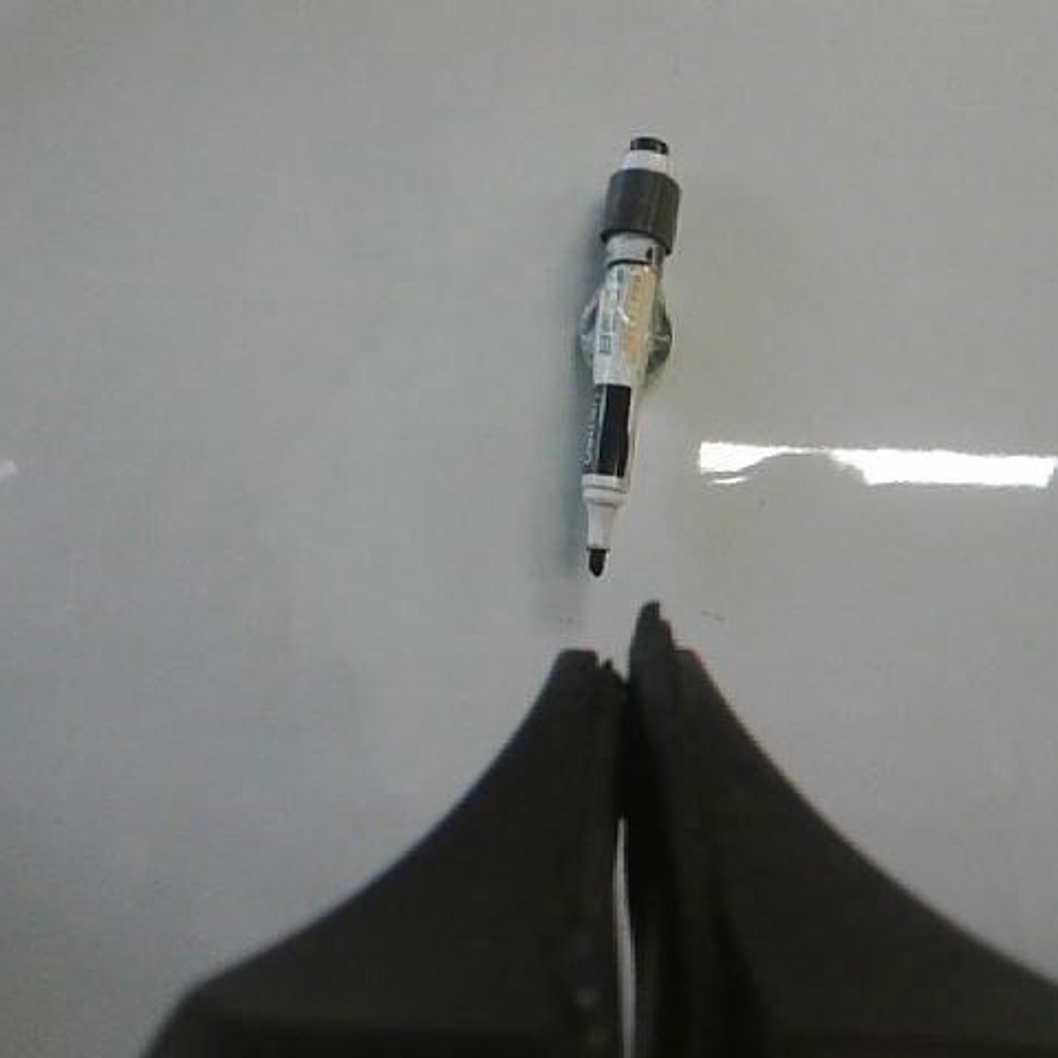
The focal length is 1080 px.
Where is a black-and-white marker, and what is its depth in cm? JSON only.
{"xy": [624, 355], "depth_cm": 33.4}
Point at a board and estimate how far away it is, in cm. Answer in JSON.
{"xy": [192, 331], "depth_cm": 36.0}
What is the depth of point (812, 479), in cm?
35.8
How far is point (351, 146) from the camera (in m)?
0.365
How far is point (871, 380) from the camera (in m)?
0.360
